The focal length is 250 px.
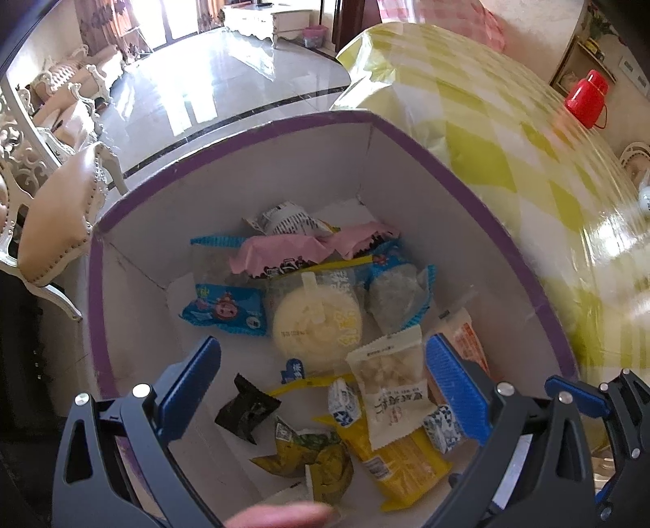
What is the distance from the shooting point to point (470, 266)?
0.174 m

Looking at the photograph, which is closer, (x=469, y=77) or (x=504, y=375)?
(x=504, y=375)

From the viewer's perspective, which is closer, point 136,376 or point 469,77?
point 136,376

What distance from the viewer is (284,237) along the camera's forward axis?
0.182 meters

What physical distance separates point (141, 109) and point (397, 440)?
2685 millimetres

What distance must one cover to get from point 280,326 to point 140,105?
2697mm

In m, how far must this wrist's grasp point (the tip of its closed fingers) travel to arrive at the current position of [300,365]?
0.050

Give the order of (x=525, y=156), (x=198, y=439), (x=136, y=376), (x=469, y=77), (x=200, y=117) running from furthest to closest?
(x=200, y=117) > (x=469, y=77) > (x=525, y=156) > (x=198, y=439) > (x=136, y=376)

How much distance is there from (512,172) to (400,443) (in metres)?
0.226

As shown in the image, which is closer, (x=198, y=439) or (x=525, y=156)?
(x=198, y=439)

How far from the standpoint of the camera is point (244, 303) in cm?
19.6

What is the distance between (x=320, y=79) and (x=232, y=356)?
7.085ft

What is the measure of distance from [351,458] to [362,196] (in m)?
0.261

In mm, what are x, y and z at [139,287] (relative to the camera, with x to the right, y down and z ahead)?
(-155, 17, 168)

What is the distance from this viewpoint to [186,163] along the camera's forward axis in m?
0.148

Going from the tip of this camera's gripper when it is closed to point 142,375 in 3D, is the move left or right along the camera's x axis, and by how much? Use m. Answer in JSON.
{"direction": "left", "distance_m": 0.120}

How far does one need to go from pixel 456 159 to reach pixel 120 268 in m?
0.267

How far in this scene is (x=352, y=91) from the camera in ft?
0.788

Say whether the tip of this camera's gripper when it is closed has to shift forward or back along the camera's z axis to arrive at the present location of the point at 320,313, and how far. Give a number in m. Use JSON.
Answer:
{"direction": "forward", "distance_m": 0.047}

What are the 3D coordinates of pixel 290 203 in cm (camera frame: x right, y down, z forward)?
(-3.0, -5.7, 21.8)

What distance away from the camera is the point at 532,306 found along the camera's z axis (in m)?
0.127

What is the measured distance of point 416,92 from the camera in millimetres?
182

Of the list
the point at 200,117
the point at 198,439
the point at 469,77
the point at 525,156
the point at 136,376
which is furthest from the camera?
the point at 200,117

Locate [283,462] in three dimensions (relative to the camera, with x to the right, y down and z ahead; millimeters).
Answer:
(-30, 141, 139)

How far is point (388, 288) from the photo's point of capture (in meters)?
0.196

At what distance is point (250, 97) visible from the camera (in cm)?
146.8

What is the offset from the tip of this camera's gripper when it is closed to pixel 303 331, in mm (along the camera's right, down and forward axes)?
(-15, 11, 44)
